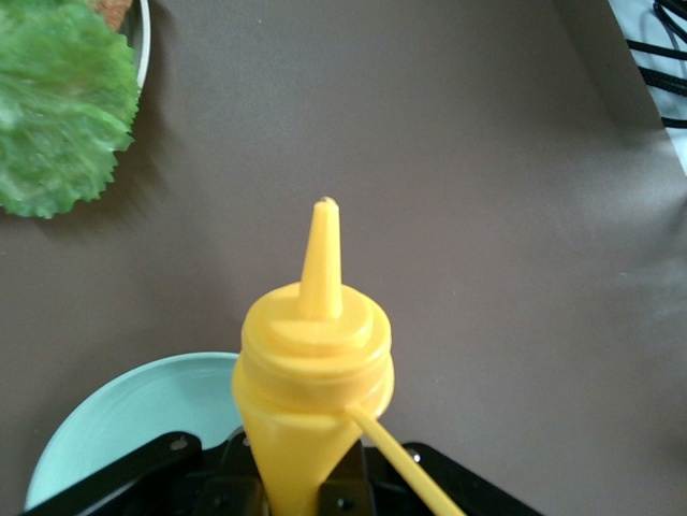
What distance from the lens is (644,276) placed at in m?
0.326

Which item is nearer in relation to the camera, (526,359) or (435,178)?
(435,178)

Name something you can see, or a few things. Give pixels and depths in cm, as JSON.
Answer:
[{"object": "yellow squeeze bottle", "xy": [313, 376], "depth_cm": 9.8}]

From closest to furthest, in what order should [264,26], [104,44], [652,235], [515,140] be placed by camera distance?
[104,44] < [264,26] < [515,140] < [652,235]

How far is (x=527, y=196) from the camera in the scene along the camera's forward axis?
0.991ft

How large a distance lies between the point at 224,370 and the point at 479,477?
0.613 ft

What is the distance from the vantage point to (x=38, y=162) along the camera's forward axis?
213 millimetres

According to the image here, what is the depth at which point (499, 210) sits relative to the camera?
0.981 ft

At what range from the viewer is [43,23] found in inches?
7.31

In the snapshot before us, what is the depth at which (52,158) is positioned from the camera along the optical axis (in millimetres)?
212

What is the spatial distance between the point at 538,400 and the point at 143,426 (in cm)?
28.2

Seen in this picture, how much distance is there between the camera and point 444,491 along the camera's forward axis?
9.6cm

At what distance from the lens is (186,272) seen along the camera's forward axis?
0.263 meters

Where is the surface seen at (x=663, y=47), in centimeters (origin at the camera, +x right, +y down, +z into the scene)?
(23.8, -15.9, 30.9)

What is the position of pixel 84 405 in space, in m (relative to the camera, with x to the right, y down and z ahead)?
(-0.148, 0.082, 0.232)

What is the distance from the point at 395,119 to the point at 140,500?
252 mm

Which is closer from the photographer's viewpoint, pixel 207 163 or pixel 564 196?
pixel 207 163

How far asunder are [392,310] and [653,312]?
21.9cm
